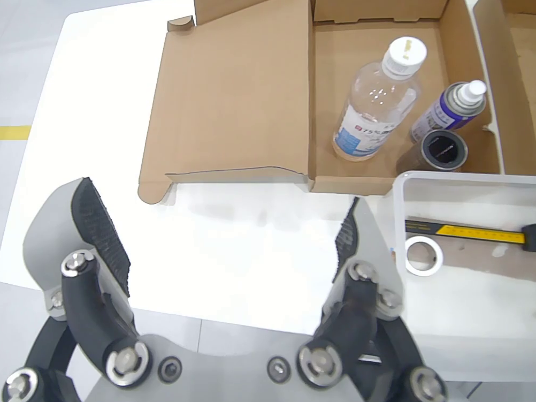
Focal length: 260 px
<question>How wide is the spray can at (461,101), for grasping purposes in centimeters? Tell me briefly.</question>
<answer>4.2 centimeters</answer>
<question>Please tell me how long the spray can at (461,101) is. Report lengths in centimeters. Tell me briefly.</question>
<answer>close to 10.6 centimeters</answer>
